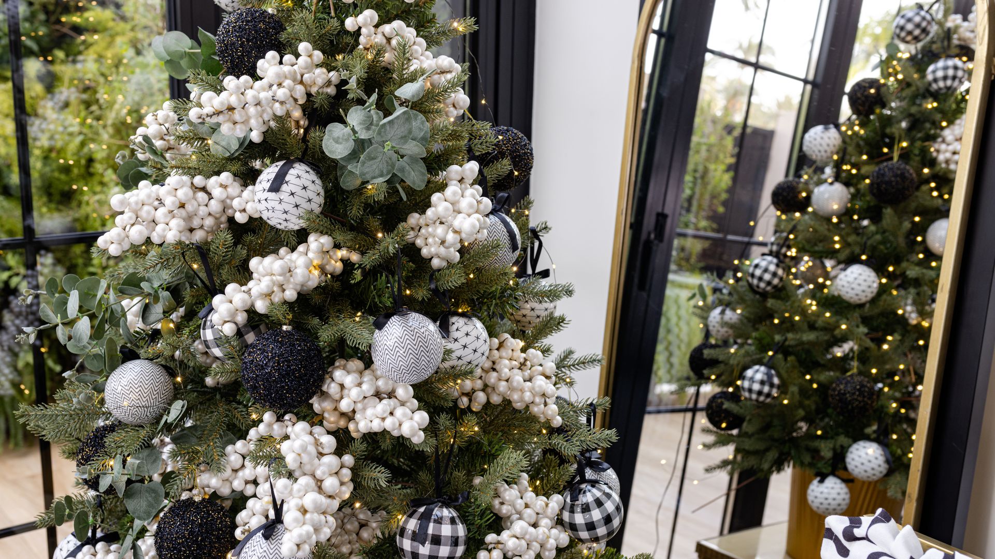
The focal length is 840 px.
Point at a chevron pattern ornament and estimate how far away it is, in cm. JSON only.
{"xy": [408, 348], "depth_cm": 106.3}
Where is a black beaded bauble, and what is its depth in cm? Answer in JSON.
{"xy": [283, 369], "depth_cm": 106.1}
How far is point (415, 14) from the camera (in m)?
1.279
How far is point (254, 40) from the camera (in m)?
1.152
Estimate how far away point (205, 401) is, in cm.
124.3
